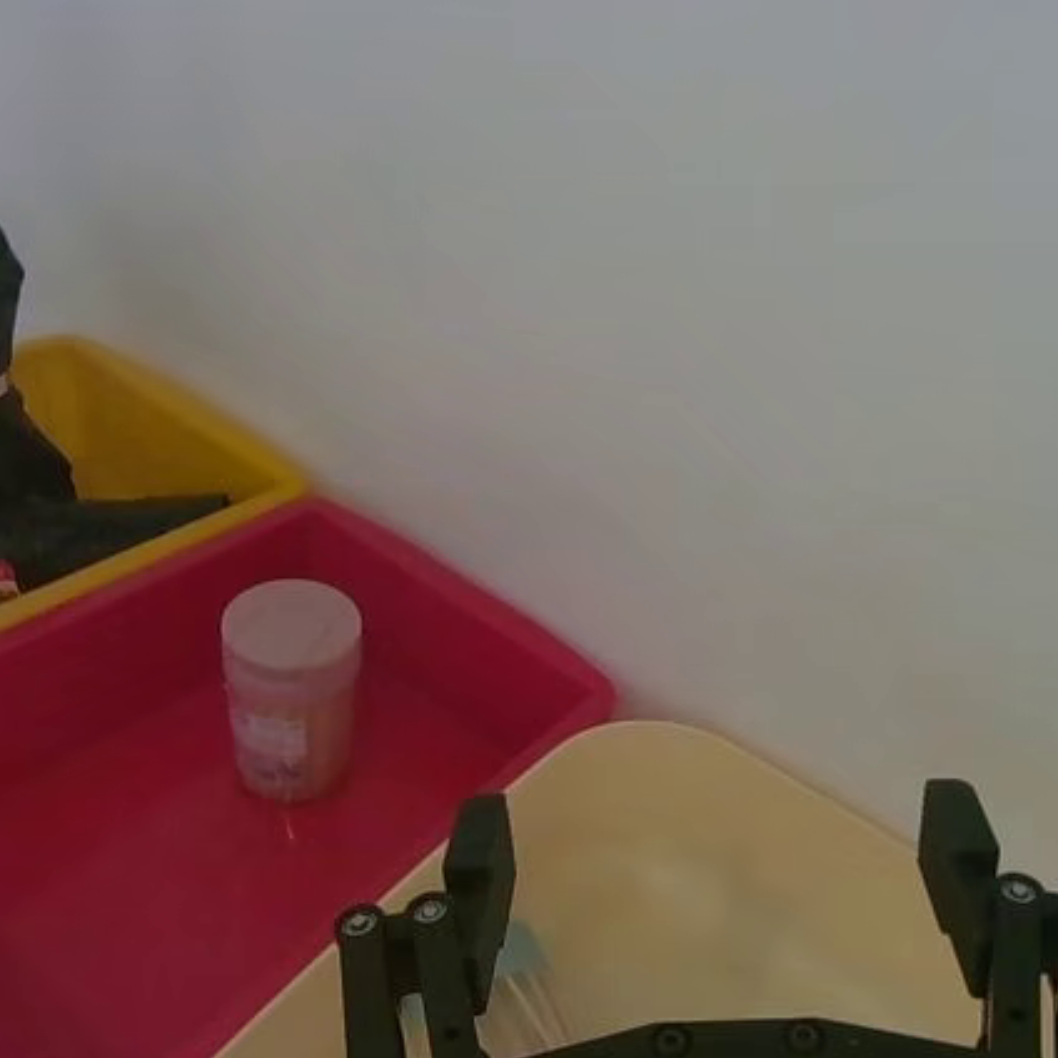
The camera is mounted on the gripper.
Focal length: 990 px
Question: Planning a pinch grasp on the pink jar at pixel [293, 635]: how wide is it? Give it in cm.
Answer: I'd estimate 4.4 centimeters.

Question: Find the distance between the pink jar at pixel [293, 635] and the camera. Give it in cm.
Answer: Close to 35.9 centimeters.

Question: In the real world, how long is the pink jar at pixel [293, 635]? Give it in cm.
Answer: Probably 9.0 centimeters.

